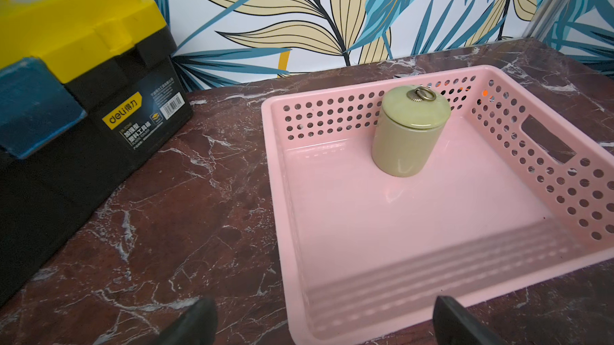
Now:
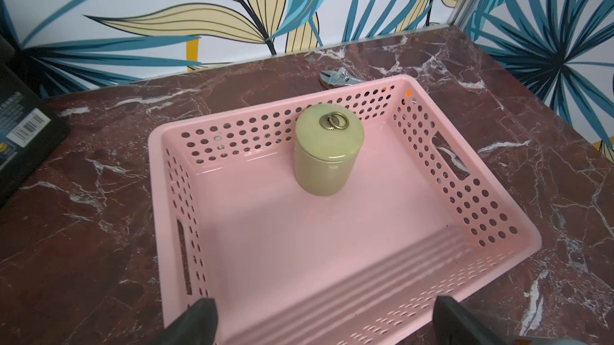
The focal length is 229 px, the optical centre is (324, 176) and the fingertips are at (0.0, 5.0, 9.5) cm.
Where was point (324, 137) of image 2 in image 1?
[412, 107]
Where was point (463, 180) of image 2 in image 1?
[565, 163]
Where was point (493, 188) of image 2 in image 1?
[610, 166]
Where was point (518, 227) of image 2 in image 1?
out of view
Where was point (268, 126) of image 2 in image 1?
[352, 108]
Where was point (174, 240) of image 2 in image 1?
[283, 188]
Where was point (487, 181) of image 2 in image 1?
[602, 159]
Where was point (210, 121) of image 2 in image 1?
[307, 96]
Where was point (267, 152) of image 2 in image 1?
[346, 136]
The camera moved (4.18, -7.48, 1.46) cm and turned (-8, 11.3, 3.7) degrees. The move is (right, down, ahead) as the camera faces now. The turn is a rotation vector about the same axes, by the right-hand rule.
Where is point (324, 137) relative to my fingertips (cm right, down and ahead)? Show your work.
Match in image 1: (412, 107)
Lens distortion: small
Without the rotation = (412, 107) rotated by (8, -11.3, -3.7) degrees = (361, 71)
Shift in y = 71 - 137 = -66 px
Pixels from centre = 71 - 176 = -105 px
Depth = (focal length * move down - pixels from centre * move ahead) / shift = (229 * (-7.48) - (-105) * 1.46) / (-66) = (-1712.92 - (-153.3)) / (-66) = -1559.62 / (-66) = 23.6 cm
Right of the camera ≈ 0.0 cm
Down from the camera ≈ -3.8 cm
From the fingertips = (right, down, depth) - fingertips = (0.0, -3.8, 23.6) - (0.0, 5.0, 9.5) = (0.0, -8.8, 14.1) cm
Between the fingers? no
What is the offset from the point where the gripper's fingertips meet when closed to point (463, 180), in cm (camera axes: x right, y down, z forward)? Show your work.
Match in image 1: (565, 163)
Lens distortion: small
Without the rotation = (565, 163) rotated by (8, -11.3, -3.7) degrees = (487, 123)
Shift in y = 123 - 180 = -57 px
Pixels from centre = 123 - 176 = -53 px
Depth = (focal length * move down - pixels from centre * move ahead) / shift = (229 * (-7.48) - (-53) * 1.46) / (-57) = (-1712.92 - (-77.38)) / (-57) = -1635.54 / (-57) = 28.7 cm
Right of the camera = (x - centre x) * depth / focal length = (463 - 324) * 28.7 / 229 = 17.4 cm
Down from the camera = (y - centre y) * depth / focal length = (180 - 176) * 28.7 / 229 = 0.5 cm
From the fingertips = (right, down, depth) - fingertips = (17.4, 0.5, 28.7) - (0.0, 5.0, 9.5) = (17.4, -4.5, 19.2) cm
Between the fingers? no
